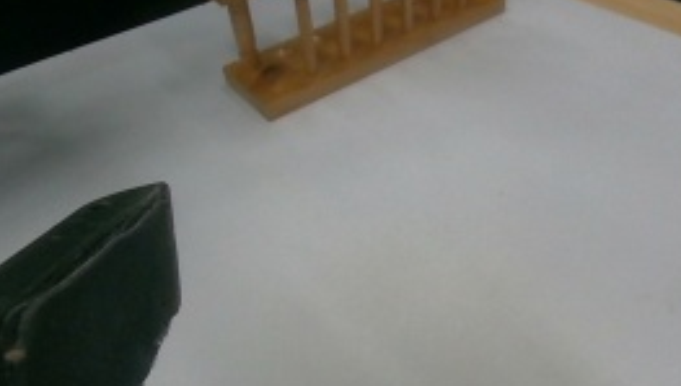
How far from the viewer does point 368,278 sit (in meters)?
0.29

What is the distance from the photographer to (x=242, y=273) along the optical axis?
30.3 centimetres

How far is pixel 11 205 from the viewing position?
14.32 inches

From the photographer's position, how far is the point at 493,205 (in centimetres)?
31.7

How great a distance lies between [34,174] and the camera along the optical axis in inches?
15.05

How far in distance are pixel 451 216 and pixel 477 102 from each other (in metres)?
0.11

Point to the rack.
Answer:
[348, 6]

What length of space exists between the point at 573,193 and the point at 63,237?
0.971 feet

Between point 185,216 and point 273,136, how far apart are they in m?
0.08

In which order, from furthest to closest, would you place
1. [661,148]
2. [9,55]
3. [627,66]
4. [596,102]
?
[9,55], [627,66], [596,102], [661,148]

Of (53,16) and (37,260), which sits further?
(53,16)

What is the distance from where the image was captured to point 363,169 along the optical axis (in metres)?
0.35

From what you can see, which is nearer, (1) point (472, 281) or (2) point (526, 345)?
(2) point (526, 345)

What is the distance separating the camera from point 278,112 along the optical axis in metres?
0.40

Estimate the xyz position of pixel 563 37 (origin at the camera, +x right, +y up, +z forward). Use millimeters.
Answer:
(182, 127, 441)

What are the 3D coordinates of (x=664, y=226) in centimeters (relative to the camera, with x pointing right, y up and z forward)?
(17.6, -1.8, 29.1)

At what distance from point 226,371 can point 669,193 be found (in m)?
0.26

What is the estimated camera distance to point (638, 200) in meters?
0.31
